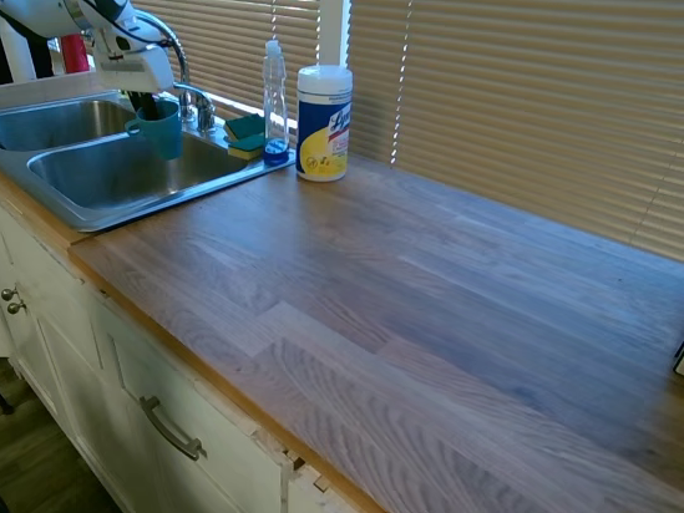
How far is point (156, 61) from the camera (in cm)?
85.8
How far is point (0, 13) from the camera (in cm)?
70.8
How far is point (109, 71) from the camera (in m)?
0.952
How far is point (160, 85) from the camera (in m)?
0.872
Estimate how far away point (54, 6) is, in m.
0.744
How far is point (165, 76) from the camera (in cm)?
87.5
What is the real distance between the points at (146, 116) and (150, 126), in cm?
2.1
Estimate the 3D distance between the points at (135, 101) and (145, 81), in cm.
8.5
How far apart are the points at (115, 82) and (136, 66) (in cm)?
9.6
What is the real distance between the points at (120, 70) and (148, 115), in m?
0.094
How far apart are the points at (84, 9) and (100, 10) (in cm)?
2.3
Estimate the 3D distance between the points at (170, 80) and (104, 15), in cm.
15.4
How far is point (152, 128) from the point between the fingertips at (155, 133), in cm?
2.1
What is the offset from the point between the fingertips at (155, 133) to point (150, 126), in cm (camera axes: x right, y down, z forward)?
-0.4, -0.9, -2.3
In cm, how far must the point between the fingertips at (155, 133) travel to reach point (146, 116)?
4.4
